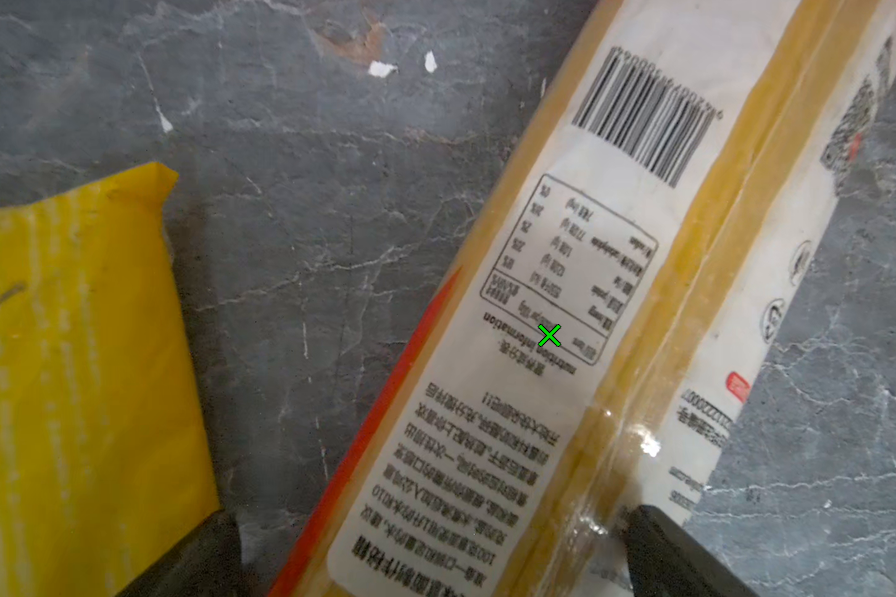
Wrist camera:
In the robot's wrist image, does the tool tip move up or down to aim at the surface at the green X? Up.
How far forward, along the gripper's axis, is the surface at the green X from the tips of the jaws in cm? 1.5 centimetres.
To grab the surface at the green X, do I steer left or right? Right.
